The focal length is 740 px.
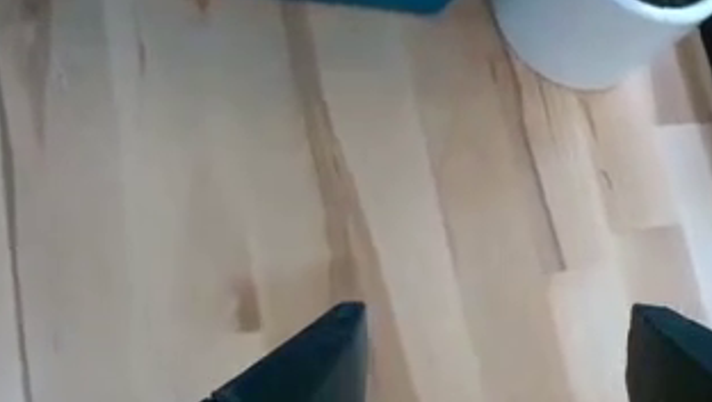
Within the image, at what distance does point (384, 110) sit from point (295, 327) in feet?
0.358

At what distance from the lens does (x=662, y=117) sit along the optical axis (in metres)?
0.390

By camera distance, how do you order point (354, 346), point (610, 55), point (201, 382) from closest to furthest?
point (354, 346) → point (201, 382) → point (610, 55)

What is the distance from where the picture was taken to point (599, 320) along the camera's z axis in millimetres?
345

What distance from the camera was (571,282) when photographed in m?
0.347

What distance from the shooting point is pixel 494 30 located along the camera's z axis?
37.9 centimetres

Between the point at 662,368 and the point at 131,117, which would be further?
the point at 131,117

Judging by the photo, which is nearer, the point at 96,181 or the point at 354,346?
the point at 354,346

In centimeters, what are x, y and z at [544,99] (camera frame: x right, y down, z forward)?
(9.7, -5.2, 37.4)

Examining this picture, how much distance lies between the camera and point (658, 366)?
9.4cm

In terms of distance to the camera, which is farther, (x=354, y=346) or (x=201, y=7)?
(x=201, y=7)

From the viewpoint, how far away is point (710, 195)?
38.3 cm

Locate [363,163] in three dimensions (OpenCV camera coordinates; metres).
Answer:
(0.005, -0.017, 0.340)

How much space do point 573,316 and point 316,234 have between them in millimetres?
128

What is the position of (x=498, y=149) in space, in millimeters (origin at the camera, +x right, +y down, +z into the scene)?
(70, -25, 359)

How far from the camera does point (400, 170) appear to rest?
34.3cm

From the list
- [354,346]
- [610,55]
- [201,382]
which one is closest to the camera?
[354,346]

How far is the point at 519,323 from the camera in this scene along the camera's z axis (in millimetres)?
335

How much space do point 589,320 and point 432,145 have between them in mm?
112

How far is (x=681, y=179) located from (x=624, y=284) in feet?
0.237

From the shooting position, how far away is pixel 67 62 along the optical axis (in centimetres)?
32.2

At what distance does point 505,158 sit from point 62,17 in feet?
0.671

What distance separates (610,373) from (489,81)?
154 mm
